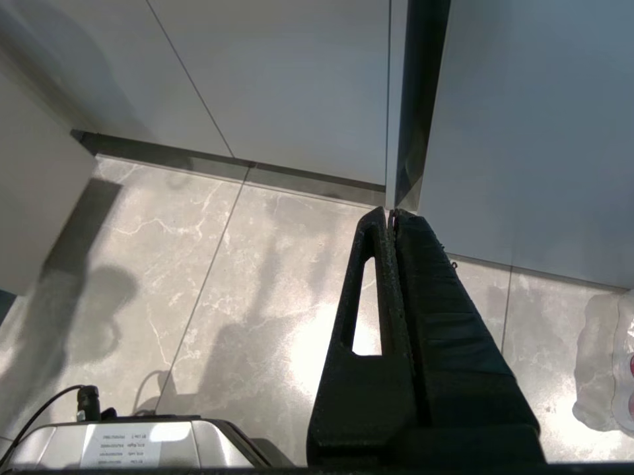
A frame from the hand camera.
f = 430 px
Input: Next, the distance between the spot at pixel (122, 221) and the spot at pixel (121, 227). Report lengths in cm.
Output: I'd say 1.4 centimeters.
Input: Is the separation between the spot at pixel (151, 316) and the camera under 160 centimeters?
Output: Yes.
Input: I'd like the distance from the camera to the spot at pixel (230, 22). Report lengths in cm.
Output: I'd say 53.6 centimeters.
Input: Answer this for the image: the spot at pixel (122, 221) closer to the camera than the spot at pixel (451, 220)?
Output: No.
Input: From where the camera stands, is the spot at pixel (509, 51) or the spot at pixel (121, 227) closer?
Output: The spot at pixel (509, 51) is closer to the camera.
